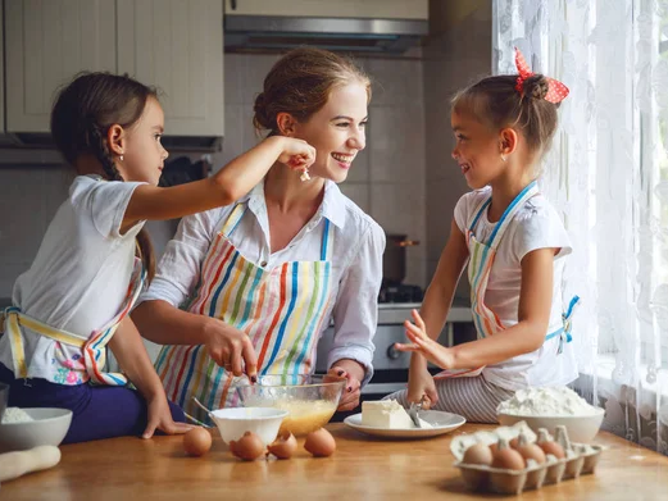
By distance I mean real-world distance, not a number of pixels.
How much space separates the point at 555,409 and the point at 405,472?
25 centimetres

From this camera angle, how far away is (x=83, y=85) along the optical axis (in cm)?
172

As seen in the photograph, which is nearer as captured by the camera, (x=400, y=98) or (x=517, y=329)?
(x=517, y=329)

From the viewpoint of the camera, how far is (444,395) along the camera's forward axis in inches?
65.5

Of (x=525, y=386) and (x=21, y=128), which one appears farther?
(x=21, y=128)

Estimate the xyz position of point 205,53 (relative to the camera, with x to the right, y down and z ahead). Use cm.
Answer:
(-44, -68, 298)

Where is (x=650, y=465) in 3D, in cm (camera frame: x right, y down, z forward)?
(46, 31, 125)

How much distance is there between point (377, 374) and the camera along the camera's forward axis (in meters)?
2.79

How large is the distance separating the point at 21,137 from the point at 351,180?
1232mm

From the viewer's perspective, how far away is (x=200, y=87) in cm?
297

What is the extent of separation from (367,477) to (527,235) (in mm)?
585

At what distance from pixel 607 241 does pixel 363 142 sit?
54 centimetres

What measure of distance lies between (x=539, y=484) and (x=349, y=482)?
0.25m

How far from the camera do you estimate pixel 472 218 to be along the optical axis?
175 cm

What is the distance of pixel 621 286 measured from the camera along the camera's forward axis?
1.68m

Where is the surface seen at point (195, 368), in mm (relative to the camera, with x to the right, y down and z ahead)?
(-293, 250, 1834)

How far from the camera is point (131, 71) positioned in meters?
2.96

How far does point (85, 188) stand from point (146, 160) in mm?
271

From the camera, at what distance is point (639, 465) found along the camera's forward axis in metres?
1.25

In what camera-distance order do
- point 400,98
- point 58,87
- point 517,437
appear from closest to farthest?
point 517,437
point 58,87
point 400,98

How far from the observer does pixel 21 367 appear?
1449 mm

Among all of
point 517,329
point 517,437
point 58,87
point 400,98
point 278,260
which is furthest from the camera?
point 400,98

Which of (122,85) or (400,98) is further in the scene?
(400,98)
